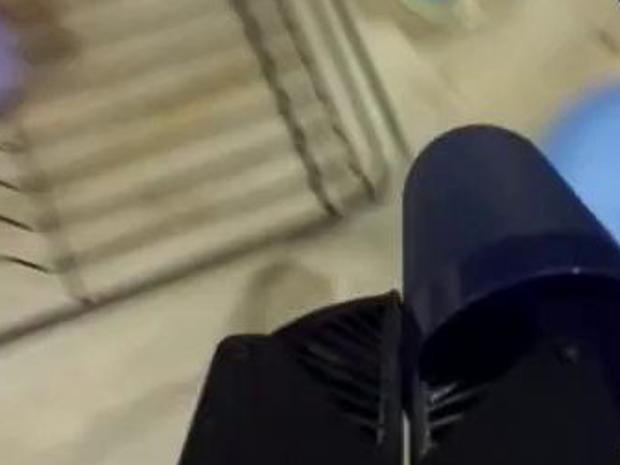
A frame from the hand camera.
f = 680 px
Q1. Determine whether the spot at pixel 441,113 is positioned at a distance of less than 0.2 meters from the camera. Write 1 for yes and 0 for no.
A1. 0

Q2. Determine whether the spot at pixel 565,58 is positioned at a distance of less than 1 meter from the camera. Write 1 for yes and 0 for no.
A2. 1

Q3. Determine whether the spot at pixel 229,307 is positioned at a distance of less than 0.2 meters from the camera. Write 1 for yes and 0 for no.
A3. 0

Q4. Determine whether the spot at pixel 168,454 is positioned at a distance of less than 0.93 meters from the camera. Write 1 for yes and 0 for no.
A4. 1

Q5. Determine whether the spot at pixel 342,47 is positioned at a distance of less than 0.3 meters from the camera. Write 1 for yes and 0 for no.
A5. 0

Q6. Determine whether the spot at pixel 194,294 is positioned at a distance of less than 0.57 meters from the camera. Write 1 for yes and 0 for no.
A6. 1

